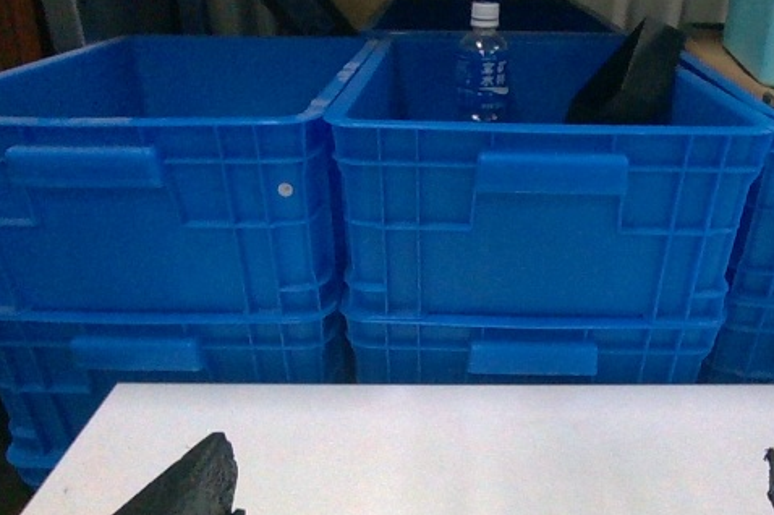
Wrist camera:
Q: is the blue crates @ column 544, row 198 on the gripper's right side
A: yes
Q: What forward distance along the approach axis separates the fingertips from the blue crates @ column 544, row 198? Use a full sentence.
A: In the pointing direction, the distance still to close between the jaws and the blue crates @ column 544, row 198 is 372 mm.
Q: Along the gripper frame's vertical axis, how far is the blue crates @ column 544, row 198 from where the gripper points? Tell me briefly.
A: It's 100 mm down.
